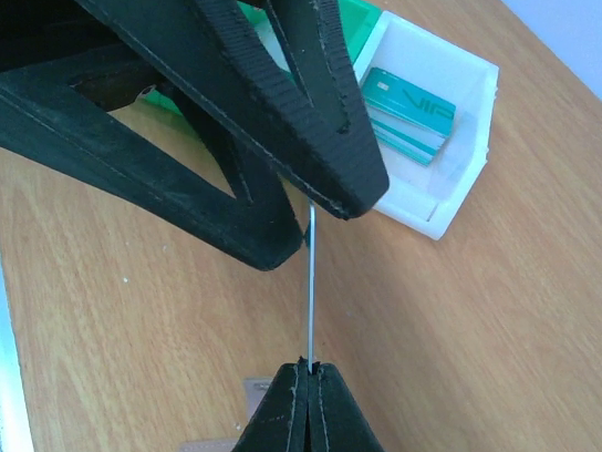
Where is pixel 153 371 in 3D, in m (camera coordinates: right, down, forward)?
(-0.087, 0.086, 0.256)

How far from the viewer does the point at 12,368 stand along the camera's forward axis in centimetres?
23.9

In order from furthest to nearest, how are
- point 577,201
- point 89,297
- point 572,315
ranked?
point 577,201, point 572,315, point 89,297

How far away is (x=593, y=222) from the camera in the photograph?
43.8 cm

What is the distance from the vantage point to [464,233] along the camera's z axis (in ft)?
1.255

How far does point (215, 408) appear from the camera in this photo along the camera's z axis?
253 millimetres

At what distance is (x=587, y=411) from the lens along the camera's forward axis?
12.42 inches

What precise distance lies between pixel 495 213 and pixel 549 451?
0.667ft

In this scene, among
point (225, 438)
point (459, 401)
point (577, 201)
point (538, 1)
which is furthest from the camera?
point (538, 1)

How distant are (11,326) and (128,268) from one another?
0.236ft

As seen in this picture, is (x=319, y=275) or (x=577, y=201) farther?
(x=577, y=201)

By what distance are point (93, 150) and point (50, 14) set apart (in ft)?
0.074

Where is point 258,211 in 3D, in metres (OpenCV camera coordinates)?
(-0.009, -0.003, 0.093)

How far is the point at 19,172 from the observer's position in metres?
0.304

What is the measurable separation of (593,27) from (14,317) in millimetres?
720

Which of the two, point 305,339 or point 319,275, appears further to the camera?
point 319,275

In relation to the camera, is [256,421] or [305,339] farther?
[305,339]

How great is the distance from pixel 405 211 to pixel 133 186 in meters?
0.275

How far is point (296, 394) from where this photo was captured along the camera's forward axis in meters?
0.077

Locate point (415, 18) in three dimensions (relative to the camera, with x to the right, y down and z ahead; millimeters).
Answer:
(151, -273, 572)

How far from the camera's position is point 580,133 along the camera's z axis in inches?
20.62

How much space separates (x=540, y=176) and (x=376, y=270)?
244 millimetres

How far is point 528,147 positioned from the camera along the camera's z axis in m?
0.479
